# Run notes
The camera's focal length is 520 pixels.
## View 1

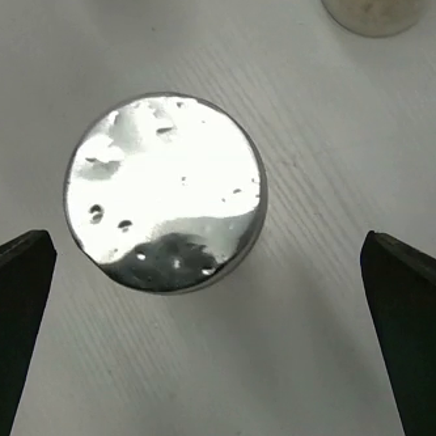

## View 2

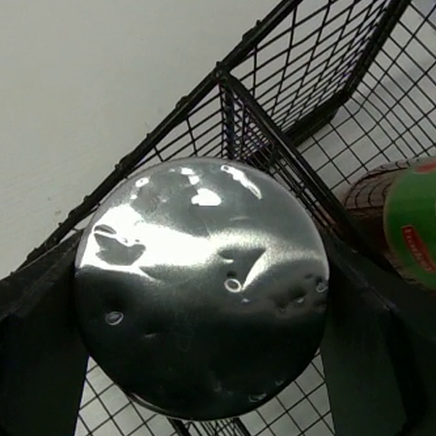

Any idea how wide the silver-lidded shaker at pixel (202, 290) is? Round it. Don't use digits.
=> two inches
